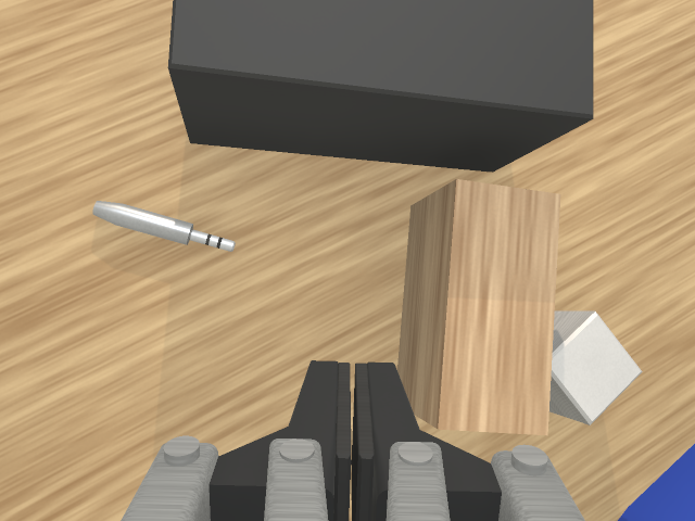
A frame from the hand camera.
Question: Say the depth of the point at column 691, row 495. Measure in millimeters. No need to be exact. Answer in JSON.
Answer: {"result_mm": 183}

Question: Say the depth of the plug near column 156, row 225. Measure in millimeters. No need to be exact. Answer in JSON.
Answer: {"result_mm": 166}

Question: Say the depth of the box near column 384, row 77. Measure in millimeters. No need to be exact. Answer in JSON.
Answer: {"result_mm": 129}

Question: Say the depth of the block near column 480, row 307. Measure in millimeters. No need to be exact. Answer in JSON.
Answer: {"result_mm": 148}

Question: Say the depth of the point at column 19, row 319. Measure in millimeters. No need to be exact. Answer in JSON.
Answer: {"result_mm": 162}

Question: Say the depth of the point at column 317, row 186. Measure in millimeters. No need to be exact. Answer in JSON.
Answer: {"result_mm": 183}

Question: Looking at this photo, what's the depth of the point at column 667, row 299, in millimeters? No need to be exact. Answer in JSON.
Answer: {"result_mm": 206}

